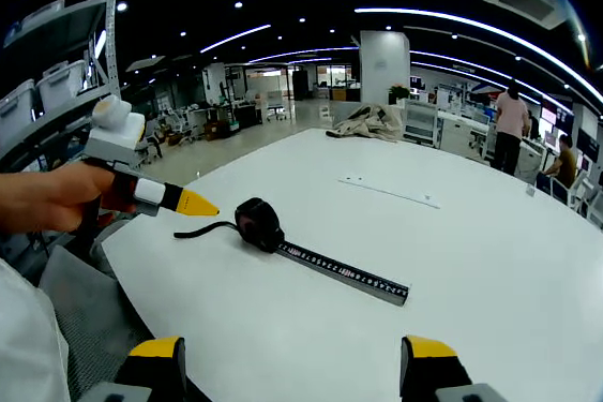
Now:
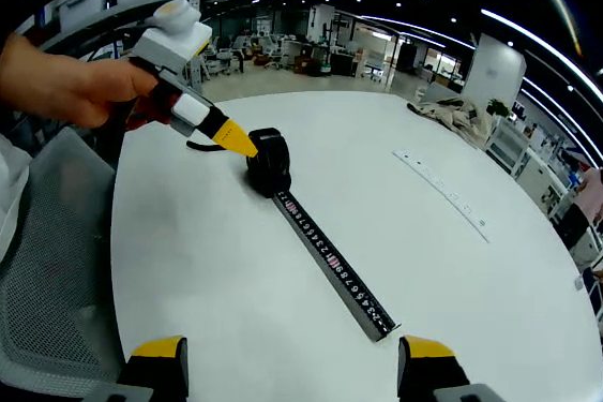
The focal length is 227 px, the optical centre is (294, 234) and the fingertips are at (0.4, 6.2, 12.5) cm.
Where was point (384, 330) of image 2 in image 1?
[404, 294]
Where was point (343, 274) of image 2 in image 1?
[357, 277]
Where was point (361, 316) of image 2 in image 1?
[383, 295]
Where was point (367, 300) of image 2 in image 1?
[382, 283]
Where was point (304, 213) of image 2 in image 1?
[307, 251]
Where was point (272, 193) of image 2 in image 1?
[274, 248]
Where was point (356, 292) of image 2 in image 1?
[371, 282]
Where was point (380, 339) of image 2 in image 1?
[404, 302]
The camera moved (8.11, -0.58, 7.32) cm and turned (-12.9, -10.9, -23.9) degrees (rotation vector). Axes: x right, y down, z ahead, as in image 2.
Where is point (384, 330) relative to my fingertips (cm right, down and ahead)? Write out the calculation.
Match in image 1: (404, 294)
Lens distortion: large, but it mostly cancels out here
Corrected for the turn = (404, 294) rotated by (12.9, 10.9, 23.9) degrees = (427, 296)
Shift in x = 427 - 384 = 43 px
Pixels from centre = 427 - 294 = 133 px
Depth = (focal length * move right - pixels from centre * move ahead) / shift = (227 * 8.11 - 133 * 7.32) / 43 = (1840.97 - 973.56) / 43 = 867.41 / 43 = 20.2 cm
Right of the camera: about 9.1 cm
Down from the camera: about 9.7 cm
From the fingertips = (right, down, depth) - fingertips = (9.1, 9.7, 20.2) - (0.4, 6.2, 12.5) = (8.7, 3.5, 7.7) cm
Between the fingers? no
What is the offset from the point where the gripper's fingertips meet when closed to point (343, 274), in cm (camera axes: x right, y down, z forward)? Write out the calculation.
Match in image 1: (357, 277)
Lens distortion: small
Corrected for the turn = (357, 277) rotated by (12.9, 10.9, 23.9) degrees = (389, 259)
Shift in x = 389 - 343 = 46 px
Pixels from centre = 389 - 294 = 95 px
Depth = (focal length * move right - pixels from centre * move ahead) / shift = (227 * 8.11 - 95 * 7.32) / 46 = (1840.97 - 695.4) / 46 = 1145.57 / 46 = 24.9 cm
Right of the camera: about 5.5 cm
Down from the camera: about 4.6 cm
From the fingertips = (right, down, depth) - fingertips = (5.5, 4.6, 24.9) - (0.4, 6.2, 12.5) = (5.1, -1.6, 12.4) cm
Between the fingers? no
